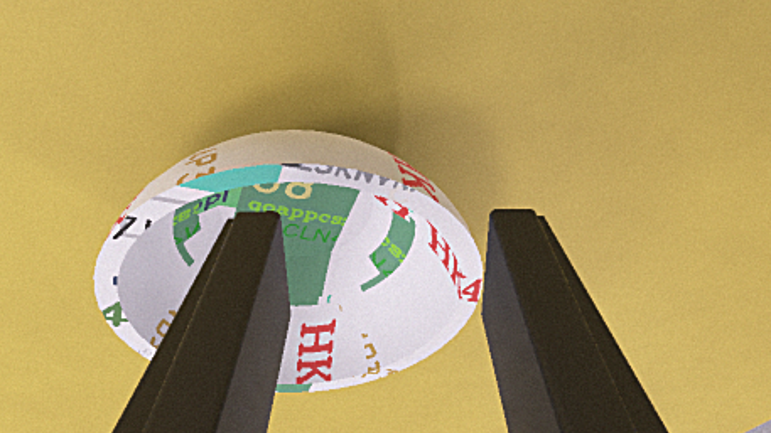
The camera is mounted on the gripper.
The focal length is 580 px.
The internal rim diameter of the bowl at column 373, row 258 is 0.081 m.
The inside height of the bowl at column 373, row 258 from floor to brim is 0.032 m.
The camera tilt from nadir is 48 degrees.
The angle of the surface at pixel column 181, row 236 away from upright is 40 degrees.
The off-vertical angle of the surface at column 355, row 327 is 28 degrees.
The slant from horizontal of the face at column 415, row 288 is 61 degrees.
